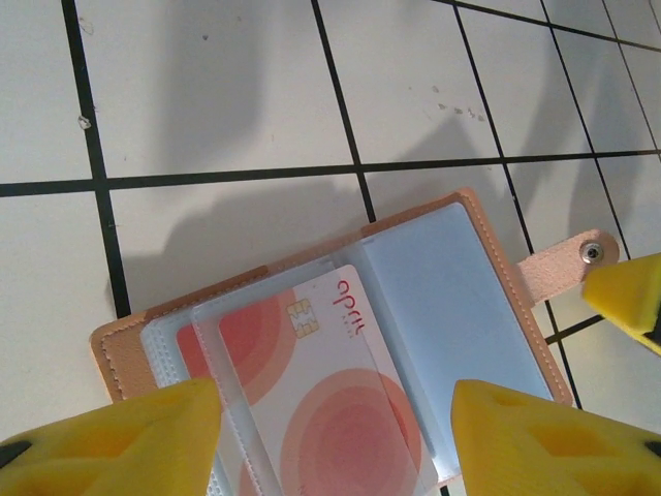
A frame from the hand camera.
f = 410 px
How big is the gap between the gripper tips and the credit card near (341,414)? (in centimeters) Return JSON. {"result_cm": 4.5}
